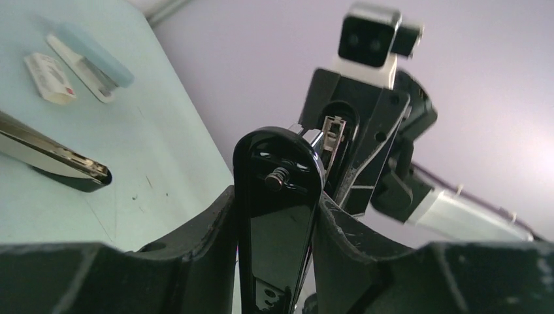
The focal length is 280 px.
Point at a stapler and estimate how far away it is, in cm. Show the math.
Location: (100, 71)
Opposite edges: (75, 72), (102, 47)
Span in the image = sqrt((102 - 75)^2 + (72 - 47)^2) = 37 px
Real span: about 5.1 cm
Depth = focal length * real span / span in the image = 280 * 5.1 / 37 = 38.6 cm
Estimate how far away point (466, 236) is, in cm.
35.7
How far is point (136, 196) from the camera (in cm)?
37.5
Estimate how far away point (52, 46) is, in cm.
36.7
